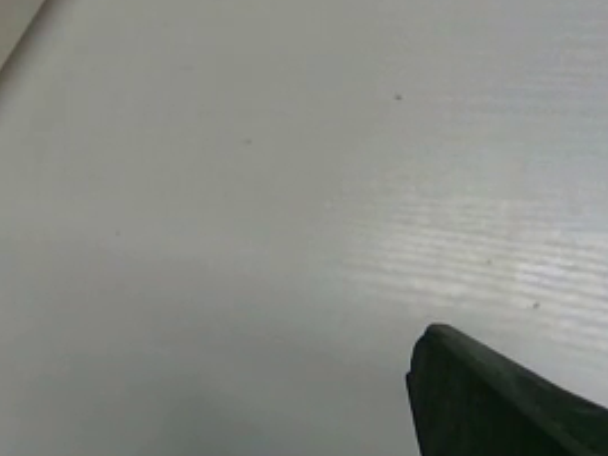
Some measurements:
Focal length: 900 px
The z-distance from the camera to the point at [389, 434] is 12.2 inches.
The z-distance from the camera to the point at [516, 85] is 12.4 inches.
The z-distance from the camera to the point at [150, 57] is 13.1 inches.
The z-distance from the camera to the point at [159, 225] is 12.9 inches.
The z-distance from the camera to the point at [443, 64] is 12.6 inches.
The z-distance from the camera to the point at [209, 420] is 12.5 inches.
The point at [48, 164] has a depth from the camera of 13.2 inches.
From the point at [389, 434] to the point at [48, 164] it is 6.3 inches.
